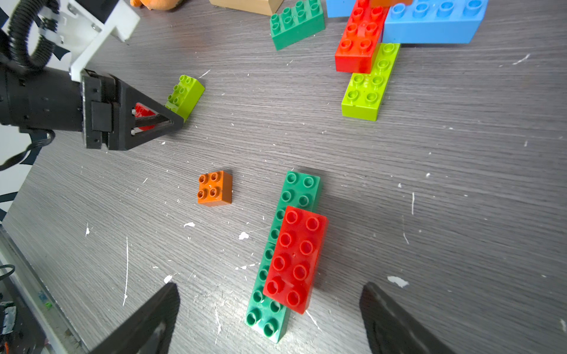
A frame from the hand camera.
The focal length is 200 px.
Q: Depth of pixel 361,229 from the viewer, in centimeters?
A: 16.5
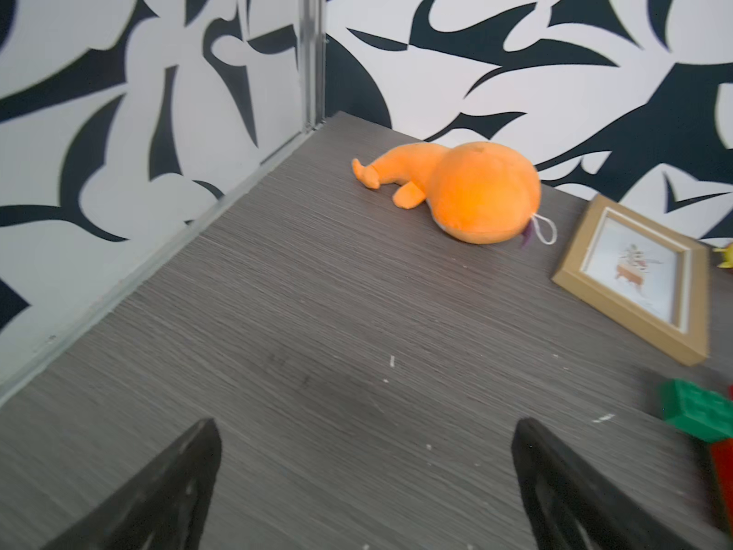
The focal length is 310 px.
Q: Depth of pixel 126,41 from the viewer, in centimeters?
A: 25.6
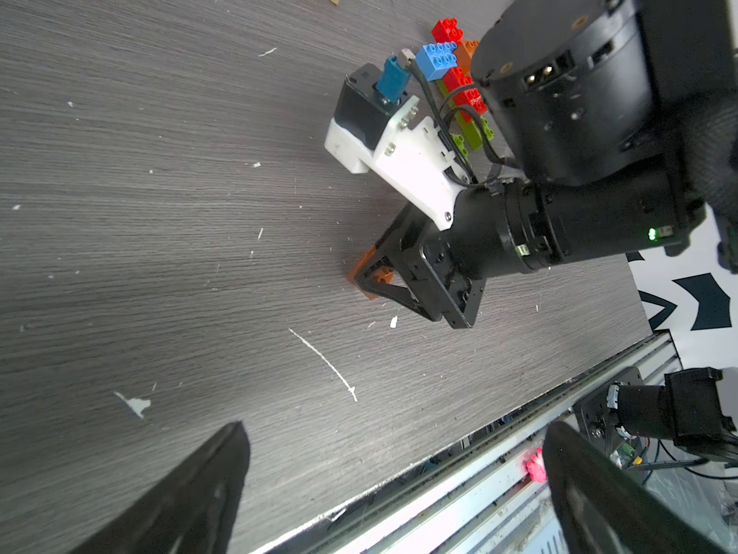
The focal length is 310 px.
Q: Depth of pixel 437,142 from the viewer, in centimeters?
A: 19.0
